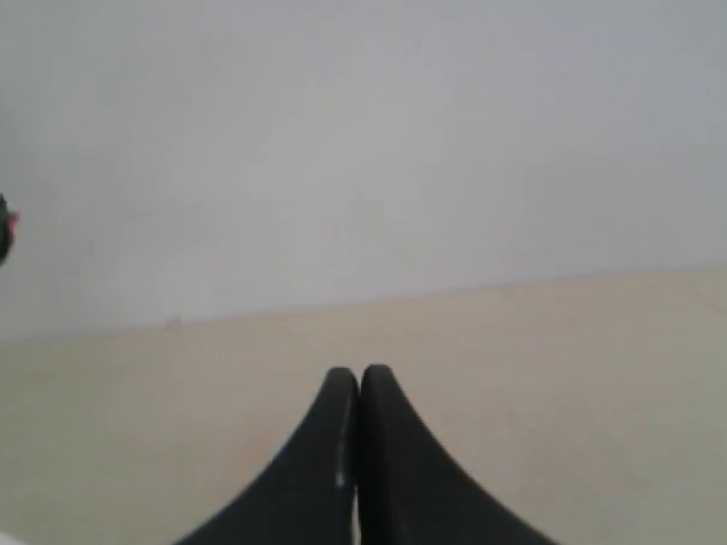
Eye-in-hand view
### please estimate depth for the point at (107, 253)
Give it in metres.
0.645

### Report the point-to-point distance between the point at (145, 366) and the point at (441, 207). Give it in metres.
0.364

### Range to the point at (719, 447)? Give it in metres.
0.414

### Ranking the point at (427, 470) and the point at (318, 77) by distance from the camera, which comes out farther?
point at (318, 77)

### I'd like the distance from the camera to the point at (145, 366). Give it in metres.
0.639

